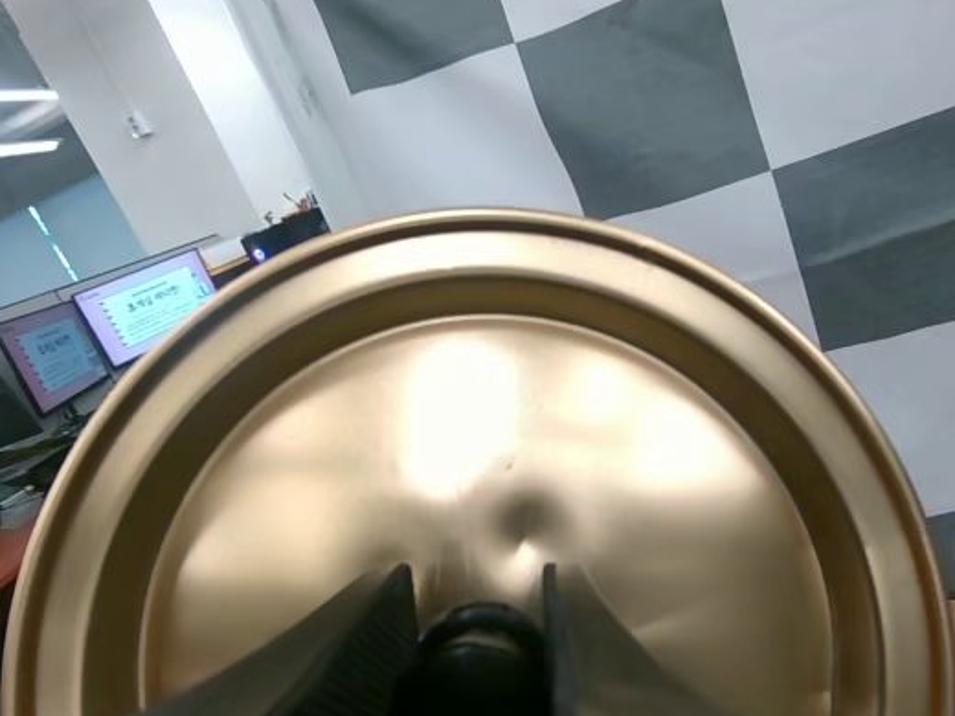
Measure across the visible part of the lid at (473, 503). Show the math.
Actual size ≈ 17.1 cm
Edges: (70, 460), (930, 553)
Size in the image = √((930 − 70)² + (553 − 460)²) = 865 px
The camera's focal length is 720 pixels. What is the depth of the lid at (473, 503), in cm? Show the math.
Depth = focal length × actual size / size in the image = 720 × 17.1 / 865 = 14.2 cm
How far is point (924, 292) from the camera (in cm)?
55.3
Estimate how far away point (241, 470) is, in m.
0.150
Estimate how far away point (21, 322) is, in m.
2.763
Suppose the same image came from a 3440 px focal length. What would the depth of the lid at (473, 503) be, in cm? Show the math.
Depth = focal length × actual size / size in the image = 3440 × 17.1 / 865 = 68.0 cm
